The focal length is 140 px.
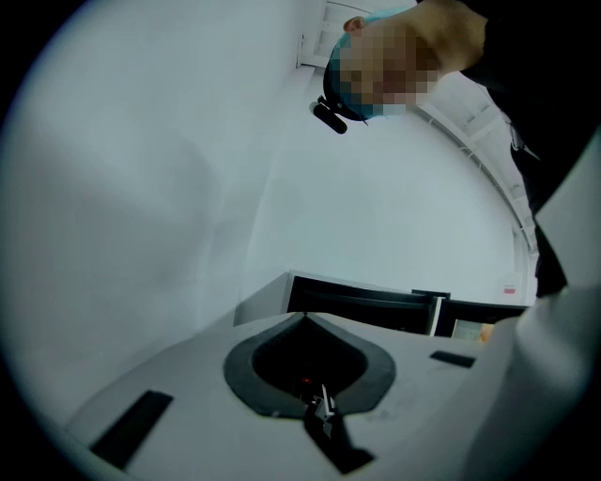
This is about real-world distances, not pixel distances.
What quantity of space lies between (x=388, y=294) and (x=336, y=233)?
36.7cm

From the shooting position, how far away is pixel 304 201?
1.909ft

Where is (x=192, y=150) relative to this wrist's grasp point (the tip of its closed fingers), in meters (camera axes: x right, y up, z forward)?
(-0.294, 0.287, 0.165)

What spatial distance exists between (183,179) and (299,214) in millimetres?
412

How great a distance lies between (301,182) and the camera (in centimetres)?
58.6

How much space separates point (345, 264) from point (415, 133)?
3.862 ft

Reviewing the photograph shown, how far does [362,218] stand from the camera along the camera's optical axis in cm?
62.5

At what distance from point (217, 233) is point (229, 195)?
0.152 meters

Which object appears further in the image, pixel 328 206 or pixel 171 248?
pixel 328 206

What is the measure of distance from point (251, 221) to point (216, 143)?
29.6 cm

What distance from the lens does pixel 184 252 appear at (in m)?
0.345

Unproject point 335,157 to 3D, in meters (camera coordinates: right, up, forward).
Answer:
(0.163, 0.411, 0.629)

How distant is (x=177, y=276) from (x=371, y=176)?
2.959 feet

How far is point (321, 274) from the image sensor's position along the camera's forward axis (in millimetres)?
569

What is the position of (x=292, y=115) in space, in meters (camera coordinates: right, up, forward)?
(-0.053, 0.668, 0.605)

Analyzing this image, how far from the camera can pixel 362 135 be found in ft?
2.211

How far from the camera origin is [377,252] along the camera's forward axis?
62.4 centimetres

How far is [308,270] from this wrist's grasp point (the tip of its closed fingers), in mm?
457

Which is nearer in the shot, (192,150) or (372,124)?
(192,150)

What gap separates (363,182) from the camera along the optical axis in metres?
0.643

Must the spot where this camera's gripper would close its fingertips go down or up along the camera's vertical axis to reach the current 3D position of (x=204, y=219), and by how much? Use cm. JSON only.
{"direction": "up", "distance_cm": 12.5}

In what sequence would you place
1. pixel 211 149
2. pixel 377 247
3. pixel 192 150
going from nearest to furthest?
pixel 192 150, pixel 211 149, pixel 377 247

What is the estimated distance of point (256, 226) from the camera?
53.5cm

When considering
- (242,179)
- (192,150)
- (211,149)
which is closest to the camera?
(192,150)

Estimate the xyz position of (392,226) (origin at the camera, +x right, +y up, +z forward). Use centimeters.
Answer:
(45.4, 7.1, 64.8)

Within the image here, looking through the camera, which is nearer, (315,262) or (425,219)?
(315,262)

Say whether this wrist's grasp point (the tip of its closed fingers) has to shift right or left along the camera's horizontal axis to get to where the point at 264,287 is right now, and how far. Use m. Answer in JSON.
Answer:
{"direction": "left", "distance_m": 0.156}
